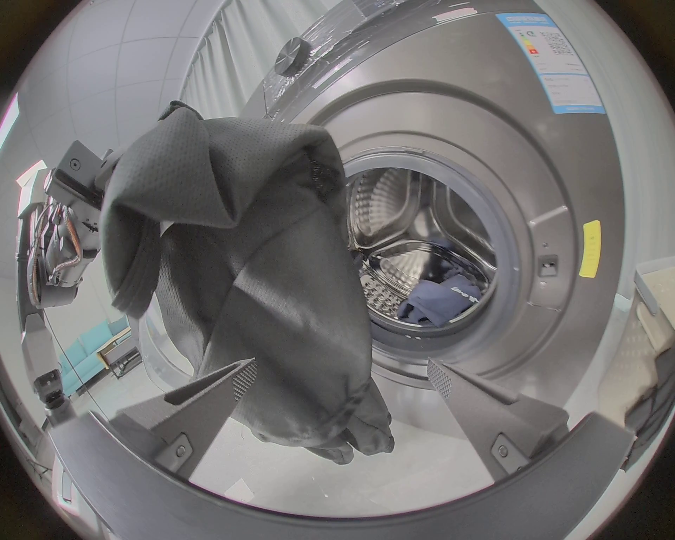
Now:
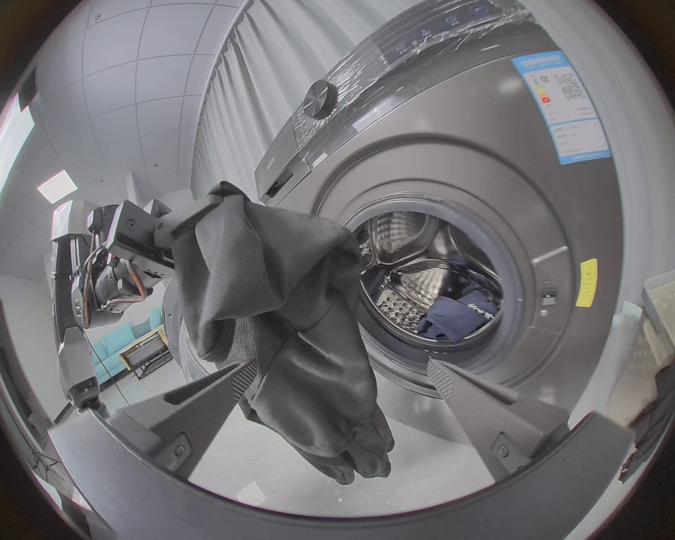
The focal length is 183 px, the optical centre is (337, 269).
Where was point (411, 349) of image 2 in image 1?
[392, 335]
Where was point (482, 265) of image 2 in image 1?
[465, 247]
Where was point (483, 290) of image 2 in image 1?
[467, 274]
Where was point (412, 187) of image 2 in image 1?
[390, 141]
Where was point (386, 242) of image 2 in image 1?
[364, 226]
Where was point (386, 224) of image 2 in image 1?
[366, 199]
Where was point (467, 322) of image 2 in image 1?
[451, 305]
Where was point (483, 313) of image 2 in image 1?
[467, 297]
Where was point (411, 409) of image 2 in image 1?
[393, 400]
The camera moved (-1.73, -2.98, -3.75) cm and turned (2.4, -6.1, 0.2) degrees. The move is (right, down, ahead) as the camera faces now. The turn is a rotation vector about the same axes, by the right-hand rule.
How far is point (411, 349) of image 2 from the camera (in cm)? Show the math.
In image 1: (392, 335)
Lens distortion: too large to triangulate
Depth ≈ 36.2 cm
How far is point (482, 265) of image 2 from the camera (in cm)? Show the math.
In image 1: (465, 247)
Lens distortion: too large to triangulate
Depth ≈ 40.9 cm
